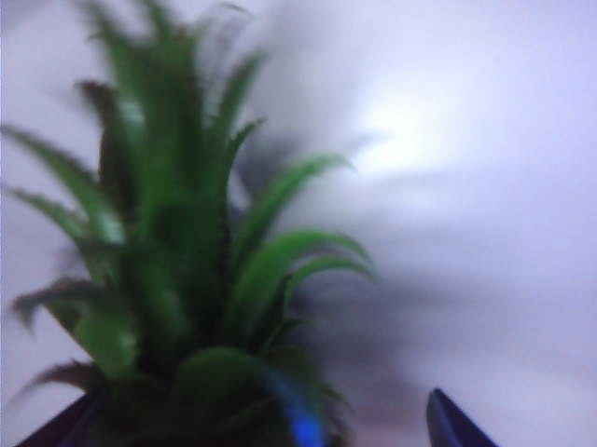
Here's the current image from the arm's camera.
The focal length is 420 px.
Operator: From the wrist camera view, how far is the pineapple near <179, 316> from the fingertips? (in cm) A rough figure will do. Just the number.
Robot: 3
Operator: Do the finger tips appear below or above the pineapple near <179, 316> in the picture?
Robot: below
